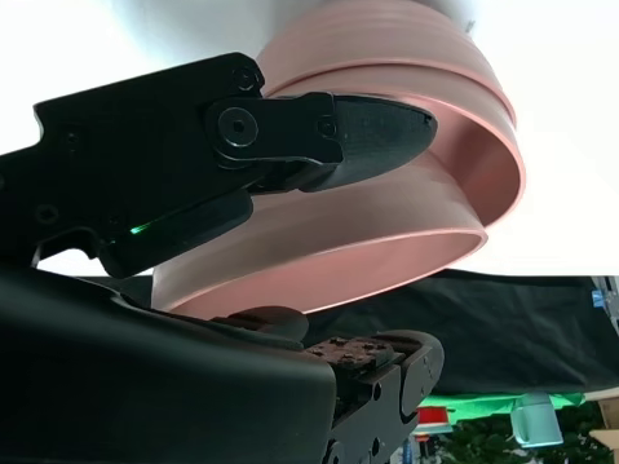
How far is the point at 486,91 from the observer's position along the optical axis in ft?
0.529

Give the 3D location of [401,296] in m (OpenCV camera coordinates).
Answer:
(0.163, 0.115, 0.894)

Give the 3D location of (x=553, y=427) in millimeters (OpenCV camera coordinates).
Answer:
(439, 352, 875)

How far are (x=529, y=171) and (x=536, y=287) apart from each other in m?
0.616

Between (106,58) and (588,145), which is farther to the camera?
(588,145)

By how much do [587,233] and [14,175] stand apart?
1.722ft

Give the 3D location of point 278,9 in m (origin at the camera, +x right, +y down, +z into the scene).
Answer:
(-0.013, -0.094, 0.218)

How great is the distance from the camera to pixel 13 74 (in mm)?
245

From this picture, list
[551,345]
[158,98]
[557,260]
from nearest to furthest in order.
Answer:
[158,98], [557,260], [551,345]

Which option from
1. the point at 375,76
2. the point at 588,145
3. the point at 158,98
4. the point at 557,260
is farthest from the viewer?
the point at 557,260

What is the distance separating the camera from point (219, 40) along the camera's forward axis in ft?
0.763

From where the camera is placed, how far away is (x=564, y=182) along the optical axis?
1.275 ft

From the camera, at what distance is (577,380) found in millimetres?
860

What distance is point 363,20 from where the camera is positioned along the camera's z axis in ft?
0.565

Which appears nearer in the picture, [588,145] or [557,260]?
[588,145]

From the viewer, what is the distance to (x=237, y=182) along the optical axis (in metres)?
0.090

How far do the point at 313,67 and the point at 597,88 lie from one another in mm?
208

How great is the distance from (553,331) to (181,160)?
942 millimetres

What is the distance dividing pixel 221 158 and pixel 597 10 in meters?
0.223

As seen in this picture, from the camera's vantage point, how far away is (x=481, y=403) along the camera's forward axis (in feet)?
2.994

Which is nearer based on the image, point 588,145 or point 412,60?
point 412,60

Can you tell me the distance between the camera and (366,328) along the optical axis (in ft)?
2.858

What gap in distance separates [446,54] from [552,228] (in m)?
0.368
